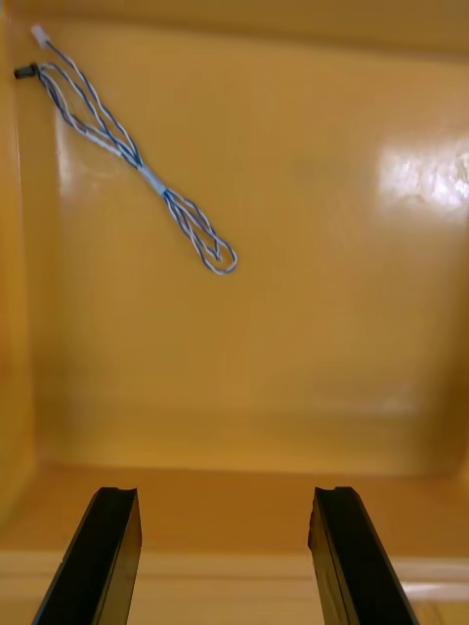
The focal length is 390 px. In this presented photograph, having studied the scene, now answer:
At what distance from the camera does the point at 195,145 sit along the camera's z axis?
0.704ft

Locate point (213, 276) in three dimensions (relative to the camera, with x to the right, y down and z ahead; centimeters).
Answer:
(-0.8, -2.1, 23.4)

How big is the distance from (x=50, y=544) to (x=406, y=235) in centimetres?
27.1

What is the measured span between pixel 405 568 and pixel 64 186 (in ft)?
0.95

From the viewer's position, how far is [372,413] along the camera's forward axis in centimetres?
26.4

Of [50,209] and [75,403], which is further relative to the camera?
[75,403]

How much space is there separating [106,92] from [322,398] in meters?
0.23

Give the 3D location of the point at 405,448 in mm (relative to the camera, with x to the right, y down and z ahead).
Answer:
(128, 97, 273)

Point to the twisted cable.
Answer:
(137, 161)

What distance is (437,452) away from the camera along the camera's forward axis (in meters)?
0.28

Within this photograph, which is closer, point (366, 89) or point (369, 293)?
point (366, 89)

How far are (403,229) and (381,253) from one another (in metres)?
0.02

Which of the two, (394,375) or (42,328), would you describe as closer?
(42,328)

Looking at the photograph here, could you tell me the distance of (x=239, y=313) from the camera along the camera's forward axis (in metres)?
0.24

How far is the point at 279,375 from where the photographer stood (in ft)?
0.83

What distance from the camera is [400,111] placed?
0.22 m

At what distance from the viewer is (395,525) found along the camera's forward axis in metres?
0.24

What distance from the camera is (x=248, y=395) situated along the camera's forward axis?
255 millimetres
